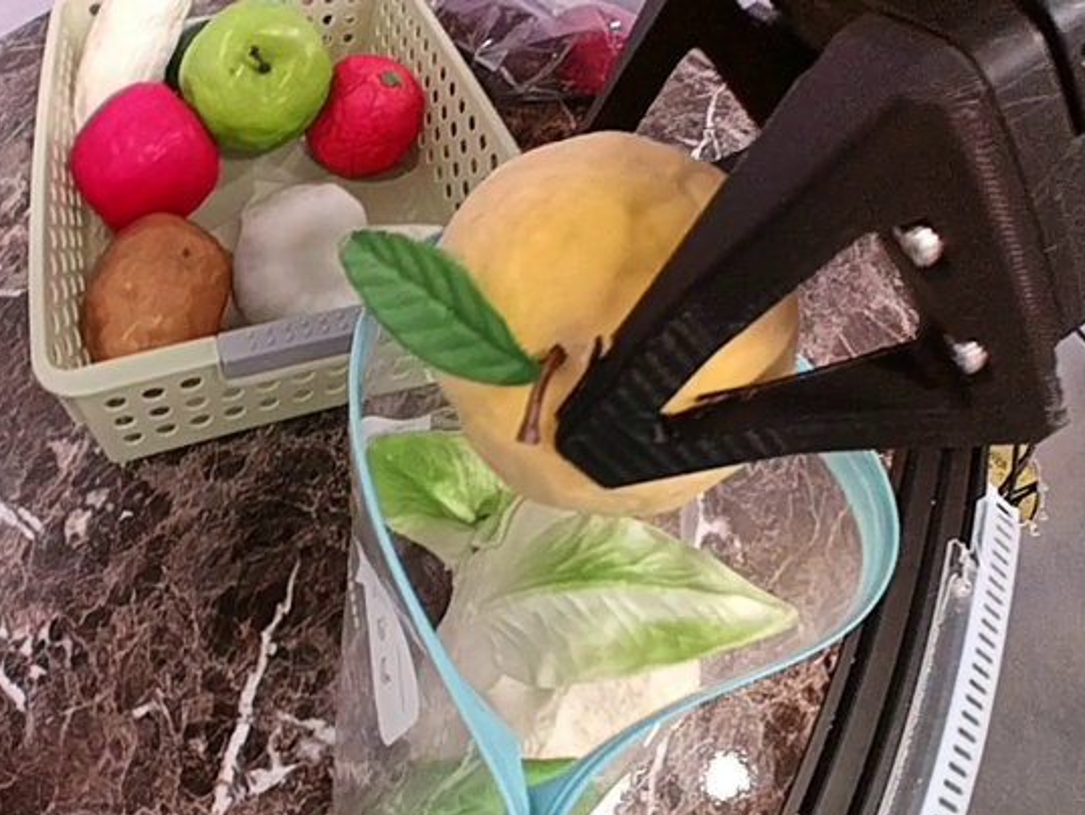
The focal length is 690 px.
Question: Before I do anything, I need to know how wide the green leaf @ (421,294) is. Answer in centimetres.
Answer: 1.6 cm

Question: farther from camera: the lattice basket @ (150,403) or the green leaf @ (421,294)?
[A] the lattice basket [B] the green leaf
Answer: A

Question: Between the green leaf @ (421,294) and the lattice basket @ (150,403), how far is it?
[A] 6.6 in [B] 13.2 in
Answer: A

